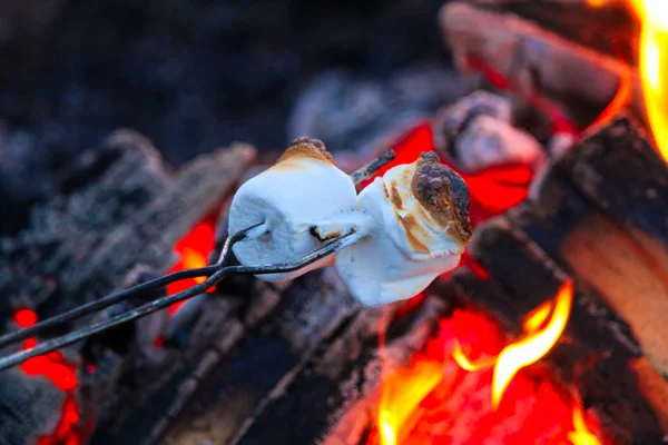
- Can you tell whether the toasted marshmallow seen at 408,231 is broader than 7 centimeters? (yes/no)
= No.
- Depth estimate for the toasted marshmallow seen at 408,231, please. I need it in cm.
= 23.1
